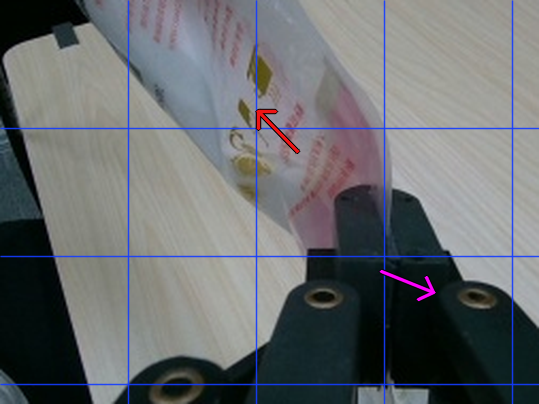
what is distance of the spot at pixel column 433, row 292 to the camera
Roughly 7.6 cm
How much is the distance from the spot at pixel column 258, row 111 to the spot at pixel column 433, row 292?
Roughly 7.4 cm
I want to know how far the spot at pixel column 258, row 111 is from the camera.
Roughly 13.0 cm
